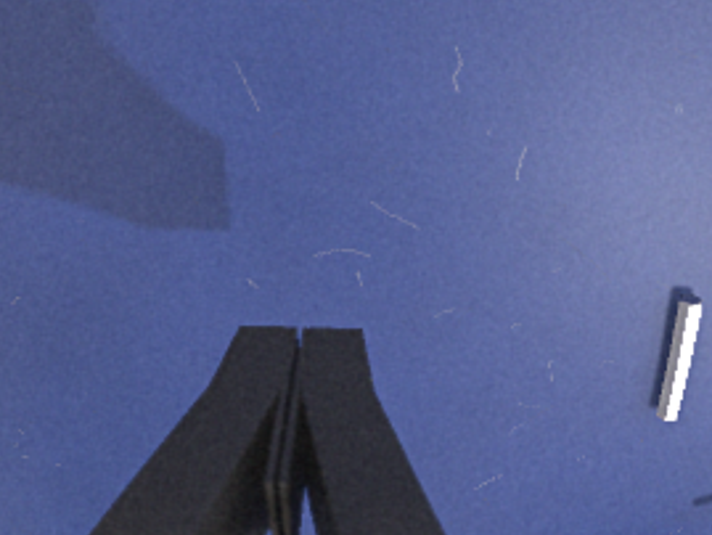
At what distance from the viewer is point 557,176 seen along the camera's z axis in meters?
0.146

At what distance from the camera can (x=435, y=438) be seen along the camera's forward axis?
18.5 centimetres

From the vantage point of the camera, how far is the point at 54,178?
5.94 inches

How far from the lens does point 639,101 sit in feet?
0.446

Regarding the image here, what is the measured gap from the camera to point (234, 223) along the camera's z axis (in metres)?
0.155

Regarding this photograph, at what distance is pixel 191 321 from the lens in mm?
169
